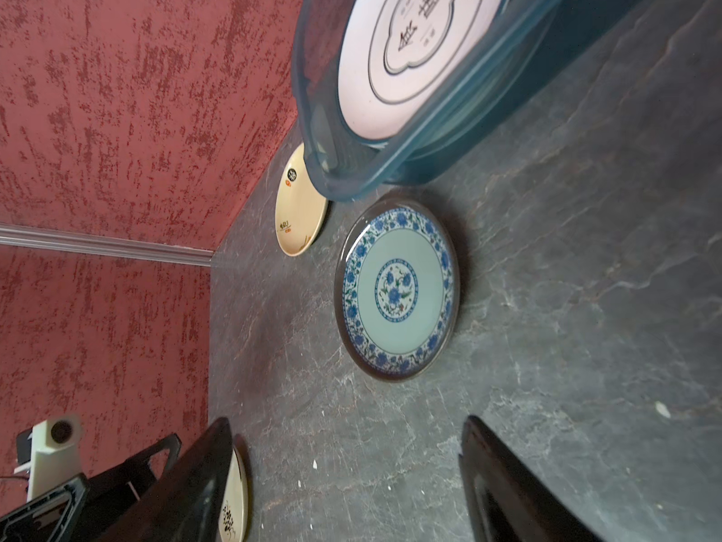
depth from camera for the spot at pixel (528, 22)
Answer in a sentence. The camera is separated from the spot at pixel (528, 22) by 127 millimeters.
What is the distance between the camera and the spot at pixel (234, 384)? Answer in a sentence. The z-distance from the camera to the spot at pixel (234, 384) is 613 millimeters.
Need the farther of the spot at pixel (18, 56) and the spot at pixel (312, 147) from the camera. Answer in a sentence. Of the spot at pixel (18, 56) and the spot at pixel (312, 147), the one with the larger depth is the spot at pixel (18, 56).
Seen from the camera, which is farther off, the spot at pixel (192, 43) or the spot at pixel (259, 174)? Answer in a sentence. As for the spot at pixel (192, 43) and the spot at pixel (259, 174), the farther away is the spot at pixel (259, 174).
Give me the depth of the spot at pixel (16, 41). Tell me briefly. The spot at pixel (16, 41) sits 342 millimeters from the camera.
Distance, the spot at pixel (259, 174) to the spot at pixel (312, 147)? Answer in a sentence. The distance separating the spot at pixel (259, 174) and the spot at pixel (312, 147) is roughly 447 millimeters.
